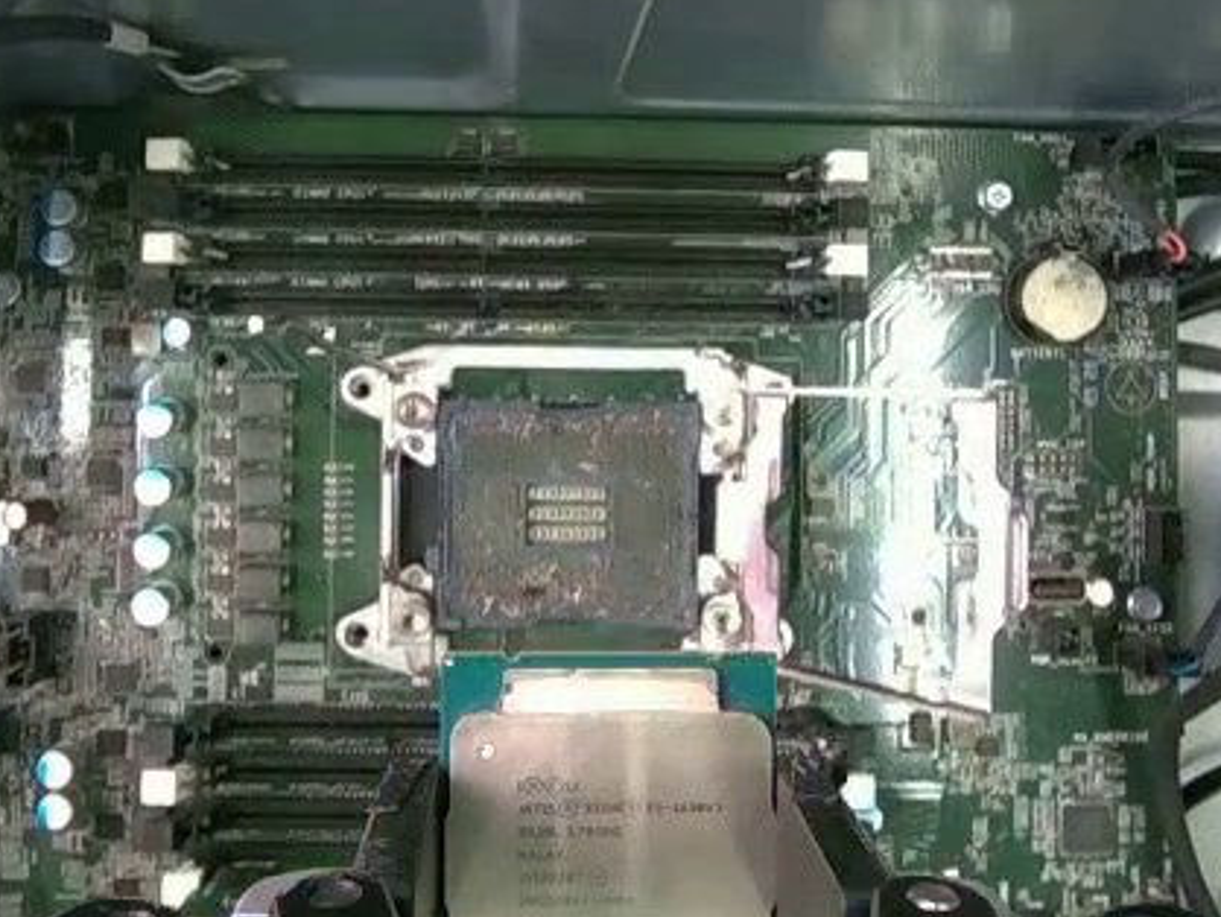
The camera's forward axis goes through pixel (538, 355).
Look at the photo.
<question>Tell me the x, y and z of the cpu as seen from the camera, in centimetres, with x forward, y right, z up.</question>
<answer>(15.2, 0.9, -6.7)</answer>
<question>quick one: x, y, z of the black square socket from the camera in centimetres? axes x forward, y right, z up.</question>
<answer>(26.3, 0.6, -3.6)</answer>
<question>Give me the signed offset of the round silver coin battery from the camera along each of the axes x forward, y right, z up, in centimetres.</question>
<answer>(26.5, 11.9, 1.3)</answer>
